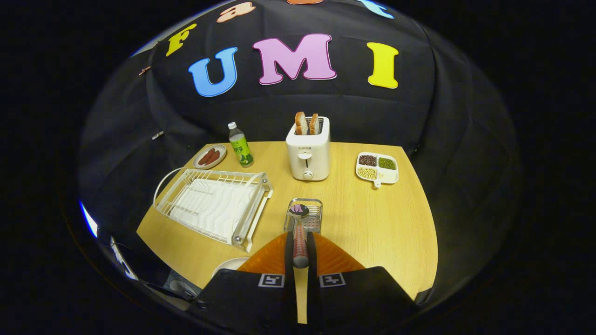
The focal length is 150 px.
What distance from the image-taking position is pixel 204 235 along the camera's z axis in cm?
35.6

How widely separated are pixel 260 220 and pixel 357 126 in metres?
0.64

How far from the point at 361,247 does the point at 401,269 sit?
12.6 cm

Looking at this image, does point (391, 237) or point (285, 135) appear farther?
point (285, 135)

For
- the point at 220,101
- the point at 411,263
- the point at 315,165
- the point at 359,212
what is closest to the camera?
the point at 411,263

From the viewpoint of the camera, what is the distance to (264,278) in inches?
2.38

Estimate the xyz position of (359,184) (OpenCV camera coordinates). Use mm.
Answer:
(176, 37, 446)

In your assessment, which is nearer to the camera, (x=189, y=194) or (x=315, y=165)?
(x=315, y=165)

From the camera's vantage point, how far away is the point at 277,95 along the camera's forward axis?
0.60 metres

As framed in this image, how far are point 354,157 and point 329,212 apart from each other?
28.2 cm

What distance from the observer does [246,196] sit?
17.60 inches

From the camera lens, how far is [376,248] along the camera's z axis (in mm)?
278

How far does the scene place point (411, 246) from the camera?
0.26 metres

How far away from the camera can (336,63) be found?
1.519 feet

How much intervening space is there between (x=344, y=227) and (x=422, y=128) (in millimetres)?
783

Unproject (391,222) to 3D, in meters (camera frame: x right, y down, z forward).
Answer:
(0.231, 0.144, 0.326)

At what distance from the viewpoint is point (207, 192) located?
0.48 m

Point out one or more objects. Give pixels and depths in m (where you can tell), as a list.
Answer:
- desk (372, 219): 0.344 m
- plate (228, 265): 0.268 m
- spoon (299, 232)
- toaster (308, 151): 0.402 m
- basket (311, 216)
